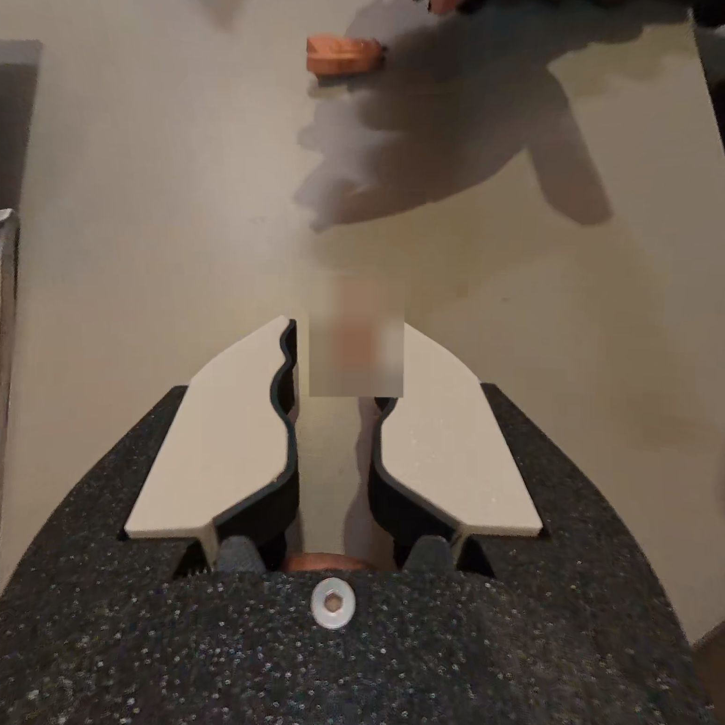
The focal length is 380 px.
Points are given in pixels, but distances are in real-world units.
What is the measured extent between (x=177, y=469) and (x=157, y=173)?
0.174m

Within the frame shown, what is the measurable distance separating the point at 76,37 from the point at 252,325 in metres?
0.203

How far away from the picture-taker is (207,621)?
48 millimetres

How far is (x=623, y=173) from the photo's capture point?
0.231 meters

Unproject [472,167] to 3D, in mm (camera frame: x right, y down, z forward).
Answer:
(62, -112, 215)

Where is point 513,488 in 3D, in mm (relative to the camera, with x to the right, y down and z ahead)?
(27, 23, 72)

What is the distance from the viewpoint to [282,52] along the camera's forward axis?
0.707 ft

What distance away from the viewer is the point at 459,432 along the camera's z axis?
83 mm

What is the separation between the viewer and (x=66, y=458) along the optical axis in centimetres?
14.1

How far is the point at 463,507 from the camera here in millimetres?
68

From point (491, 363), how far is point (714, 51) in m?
0.320

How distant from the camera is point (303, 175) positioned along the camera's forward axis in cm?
19.5

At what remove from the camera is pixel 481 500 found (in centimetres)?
7.0

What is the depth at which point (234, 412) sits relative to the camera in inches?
3.33

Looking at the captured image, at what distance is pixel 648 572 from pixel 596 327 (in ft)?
0.539

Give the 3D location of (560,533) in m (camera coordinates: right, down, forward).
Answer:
(0.032, 0.028, 0.065)

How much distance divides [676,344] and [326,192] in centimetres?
19.6

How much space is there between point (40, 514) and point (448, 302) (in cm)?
19.2
